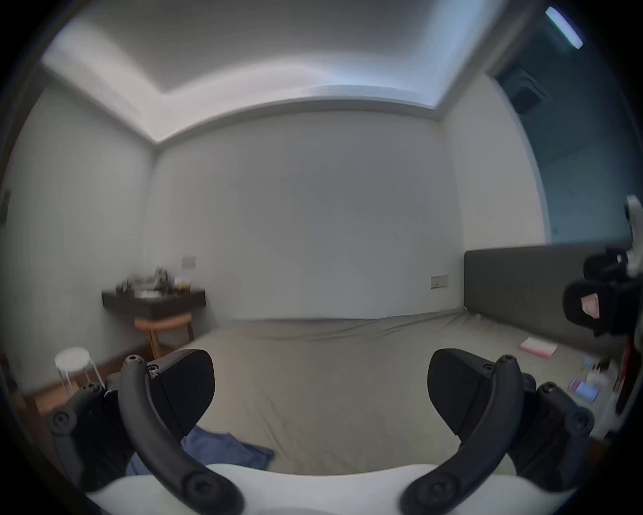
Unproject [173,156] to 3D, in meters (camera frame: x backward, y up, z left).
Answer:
(-1.491, 1.132, 1.650)

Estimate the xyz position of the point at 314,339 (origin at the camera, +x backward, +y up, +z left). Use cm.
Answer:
(-107.0, -48.7, 4.6)

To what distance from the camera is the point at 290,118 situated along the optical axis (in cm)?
145.9

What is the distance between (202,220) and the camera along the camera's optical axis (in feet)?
4.842

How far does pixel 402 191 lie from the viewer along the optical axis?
4.638ft

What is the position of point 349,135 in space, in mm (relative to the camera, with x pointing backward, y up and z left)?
(-1437, 1074, -238)

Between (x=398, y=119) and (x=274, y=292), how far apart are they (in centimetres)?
194.0

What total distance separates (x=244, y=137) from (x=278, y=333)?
1.717 meters

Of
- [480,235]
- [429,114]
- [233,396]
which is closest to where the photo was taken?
[233,396]

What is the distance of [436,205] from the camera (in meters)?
1.397

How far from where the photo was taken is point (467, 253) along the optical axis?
1.294 meters

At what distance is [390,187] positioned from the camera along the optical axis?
1419 mm

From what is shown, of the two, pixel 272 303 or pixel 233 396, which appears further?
pixel 272 303

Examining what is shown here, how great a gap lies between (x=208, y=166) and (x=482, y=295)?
2605 millimetres

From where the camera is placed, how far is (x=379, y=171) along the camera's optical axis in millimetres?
1423

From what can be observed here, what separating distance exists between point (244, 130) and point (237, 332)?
178.0cm

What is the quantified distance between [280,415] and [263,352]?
48.1 centimetres

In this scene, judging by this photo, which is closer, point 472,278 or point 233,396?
point 233,396

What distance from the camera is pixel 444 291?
1.378m

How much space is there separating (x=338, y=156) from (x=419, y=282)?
1233mm

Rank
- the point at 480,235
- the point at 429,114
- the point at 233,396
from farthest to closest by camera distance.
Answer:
the point at 429,114
the point at 480,235
the point at 233,396

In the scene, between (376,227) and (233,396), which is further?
(376,227)

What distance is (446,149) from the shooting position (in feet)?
4.570
